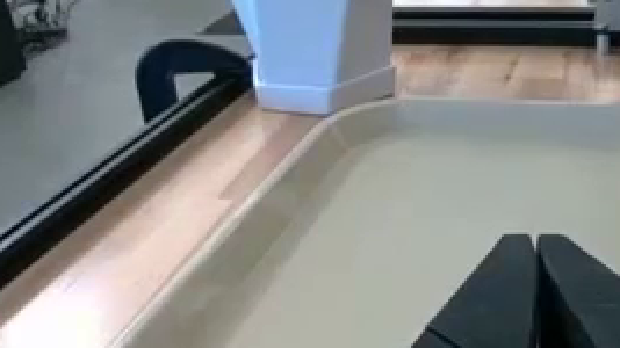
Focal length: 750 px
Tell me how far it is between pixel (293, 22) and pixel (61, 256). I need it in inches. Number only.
9.4
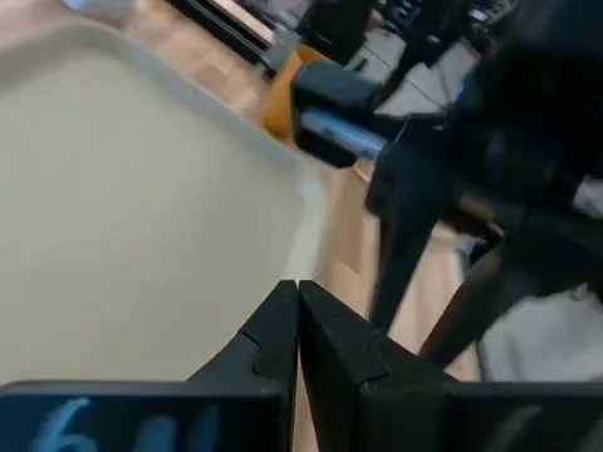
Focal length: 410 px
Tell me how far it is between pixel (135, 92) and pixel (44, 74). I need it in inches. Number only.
3.6
